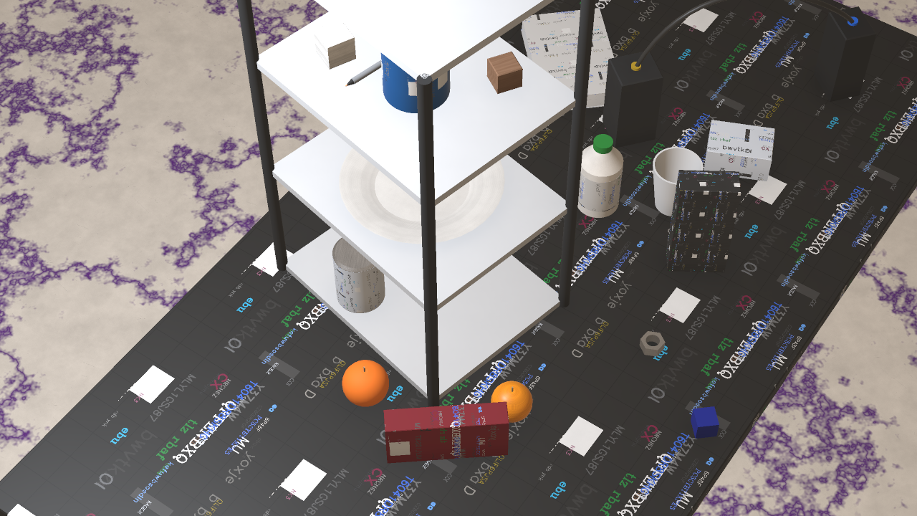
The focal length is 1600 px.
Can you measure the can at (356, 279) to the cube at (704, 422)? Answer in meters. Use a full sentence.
A string stretched from the can at (356, 279) to the cube at (704, 422) would measure 0.55 metres.

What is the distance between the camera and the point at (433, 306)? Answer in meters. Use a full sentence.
The point at (433, 306) sits 2.14 metres from the camera.

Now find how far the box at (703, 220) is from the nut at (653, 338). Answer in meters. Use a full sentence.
The distance of the nut at (653, 338) from the box at (703, 220) is about 0.19 metres.

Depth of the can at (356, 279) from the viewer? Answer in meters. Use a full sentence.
The photo places the can at (356, 279) at a depth of 2.36 metres.

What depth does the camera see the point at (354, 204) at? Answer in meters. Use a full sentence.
In camera coordinates, the point at (354, 204) has a depth of 2.26 metres.

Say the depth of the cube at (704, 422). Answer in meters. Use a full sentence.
The cube at (704, 422) appears at a camera distance of 2.29 metres.

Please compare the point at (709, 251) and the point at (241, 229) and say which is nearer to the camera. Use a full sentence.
Between the point at (709, 251) and the point at (241, 229), the one closer to the camera is the point at (709, 251).

